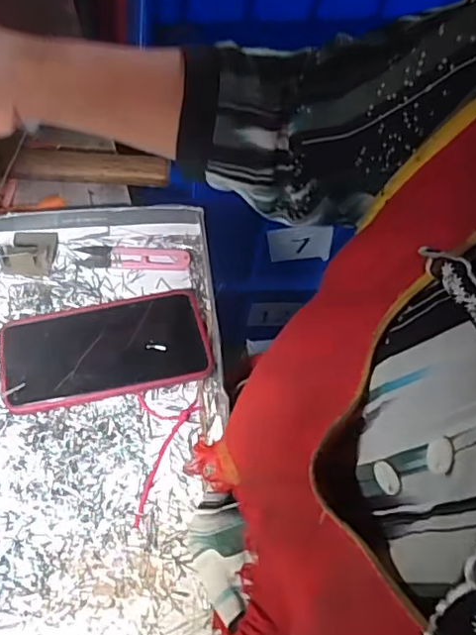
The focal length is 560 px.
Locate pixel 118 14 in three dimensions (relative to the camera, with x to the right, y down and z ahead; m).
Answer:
(-0.252, -0.635, 1.096)

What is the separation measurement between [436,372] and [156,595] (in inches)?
10.01

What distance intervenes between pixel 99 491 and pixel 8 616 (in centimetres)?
9.3

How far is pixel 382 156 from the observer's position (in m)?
0.33

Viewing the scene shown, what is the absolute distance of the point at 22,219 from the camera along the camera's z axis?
1.548ft

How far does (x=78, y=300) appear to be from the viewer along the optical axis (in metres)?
0.46

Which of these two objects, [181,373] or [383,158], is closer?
[383,158]

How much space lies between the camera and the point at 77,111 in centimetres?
30.3

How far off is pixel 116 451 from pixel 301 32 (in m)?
0.86

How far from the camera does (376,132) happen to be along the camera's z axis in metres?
0.32

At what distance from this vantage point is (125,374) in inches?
16.62

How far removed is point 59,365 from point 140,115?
0.20 meters

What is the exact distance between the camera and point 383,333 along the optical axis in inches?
9.51

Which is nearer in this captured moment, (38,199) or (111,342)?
(111,342)

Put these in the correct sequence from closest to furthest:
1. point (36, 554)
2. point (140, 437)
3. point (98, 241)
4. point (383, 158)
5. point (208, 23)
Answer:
point (383, 158)
point (36, 554)
point (140, 437)
point (98, 241)
point (208, 23)

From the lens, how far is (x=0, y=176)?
499 millimetres

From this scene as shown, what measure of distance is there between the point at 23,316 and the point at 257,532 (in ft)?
0.83

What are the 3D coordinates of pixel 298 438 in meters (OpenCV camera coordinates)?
(0.026, 0.058, 0.292)

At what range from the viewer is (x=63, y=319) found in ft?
1.43

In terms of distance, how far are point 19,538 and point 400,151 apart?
0.34 metres

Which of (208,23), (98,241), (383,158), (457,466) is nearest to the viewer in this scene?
(457,466)

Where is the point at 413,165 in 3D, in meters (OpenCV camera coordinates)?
(0.077, -0.071, 0.270)

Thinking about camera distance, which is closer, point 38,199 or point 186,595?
point 186,595
